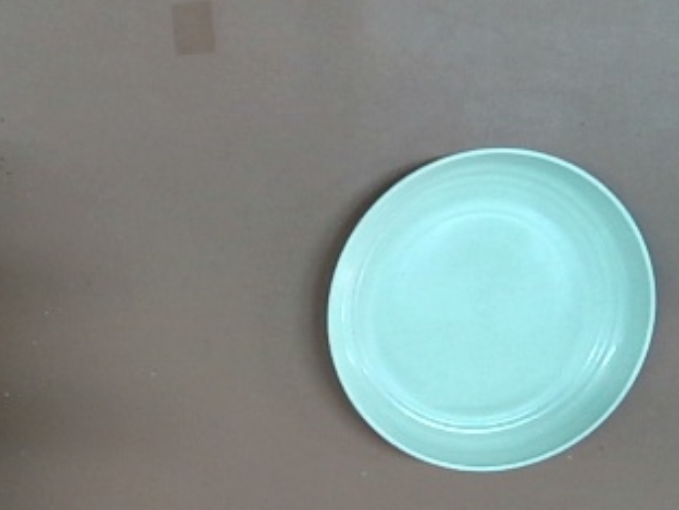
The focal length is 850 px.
Any idea how wide the green plate at [492, 286] is, in cm?
Answer:
19.7
